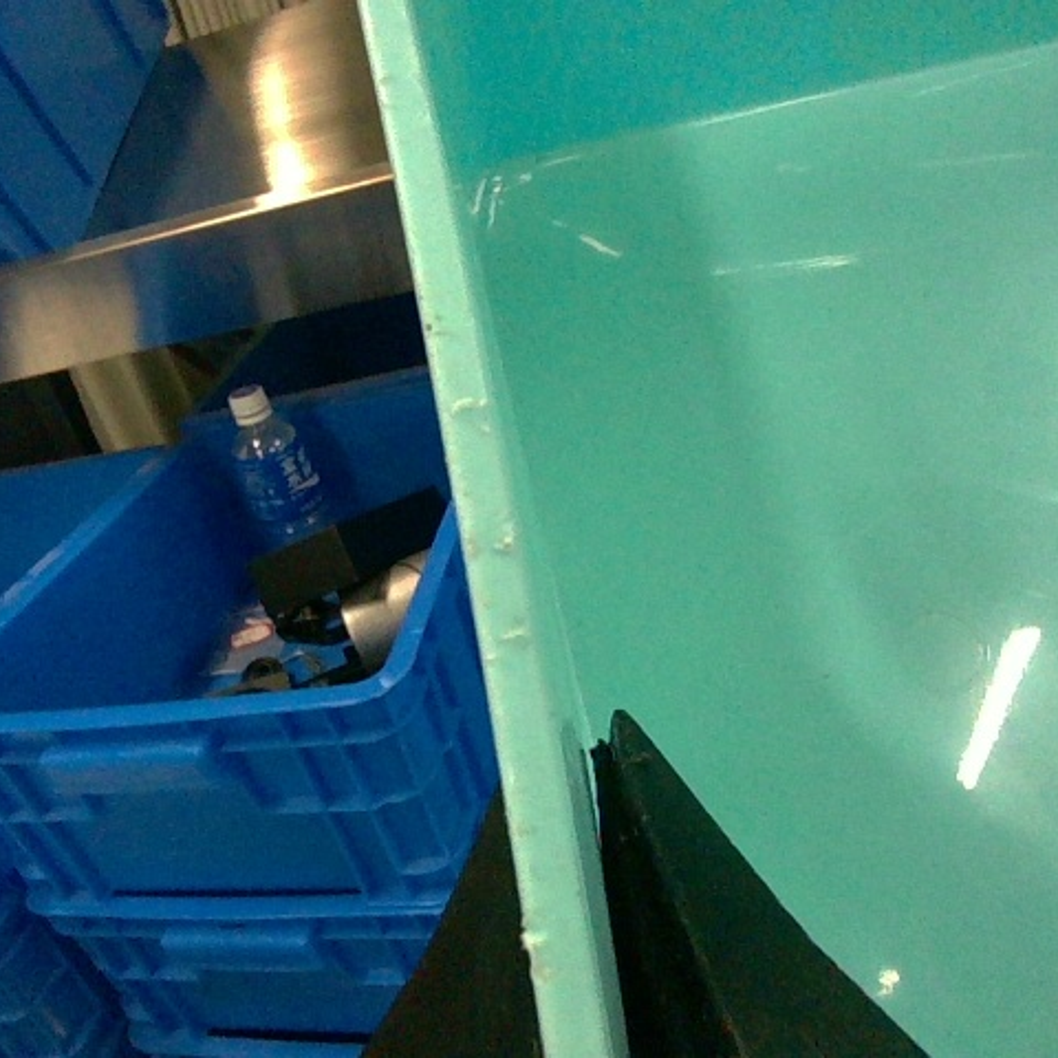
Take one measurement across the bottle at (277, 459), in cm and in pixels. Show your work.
True span ≈ 5.7 cm
Edges: (241, 477), (302, 447)
Span in the image = sqrt((302 - 241)^2 + (477 - 447)^2) = 68 px
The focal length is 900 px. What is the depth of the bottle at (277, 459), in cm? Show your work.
Depth = focal length * true span / span in the image = 900 * 5.7 / 68 = 75.4 cm
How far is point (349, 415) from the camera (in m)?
0.817
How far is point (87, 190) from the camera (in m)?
0.746
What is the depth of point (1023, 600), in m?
0.152
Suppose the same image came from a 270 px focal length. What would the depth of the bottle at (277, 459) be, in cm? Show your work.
Depth = focal length * true span / span in the image = 270 * 5.7 / 68 = 22.6 cm
